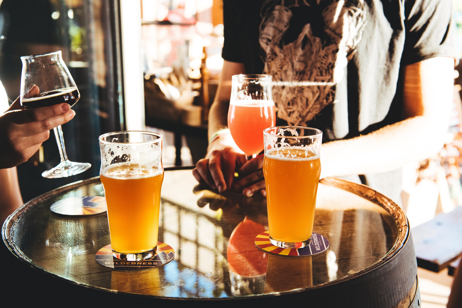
Query: What width must the gripper clear to close on the wine glass with dark beer at (51, 94)? Report lengths in cm. Number only.
Result: 9.1
Query: What width must the gripper clear to close on the tulip glass with pink beer at (251, 111)? Report lengths in cm. Number only.
Result: 7.4
Query: Tell which of the round coaster at (125, 264) and the wine glass with dark beer at (51, 94) is physically bigger.
Result: wine glass with dark beer
Query: real length of the pint glass of beer at (132, 191)? Report lengths in cm. Number only.
Result: 14.8
Query: The tulip glass with pink beer at (251, 111) from the wine glass with dark beer at (51, 94), distance? Report lengths in cm. Number only.
Result: 31.4
